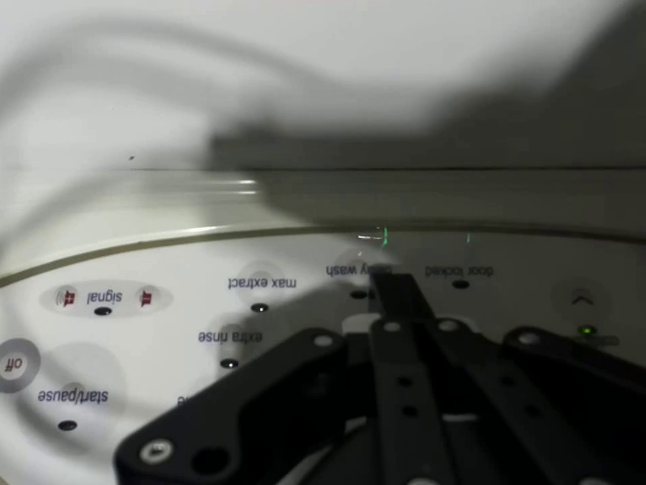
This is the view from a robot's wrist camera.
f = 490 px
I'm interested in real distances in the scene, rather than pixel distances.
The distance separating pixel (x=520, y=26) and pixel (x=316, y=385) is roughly 13.2 centimetres.
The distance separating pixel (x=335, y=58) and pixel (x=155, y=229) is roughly 9.2 centimetres.
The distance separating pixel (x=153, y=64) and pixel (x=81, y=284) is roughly 8.4 centimetres.
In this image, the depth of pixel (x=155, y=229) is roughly 18.9 centimetres.
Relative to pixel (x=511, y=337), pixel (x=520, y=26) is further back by 4.2 centimetres.
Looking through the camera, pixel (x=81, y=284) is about 18.0 centimetres away.
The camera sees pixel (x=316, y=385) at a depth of 11.6 centimetres.
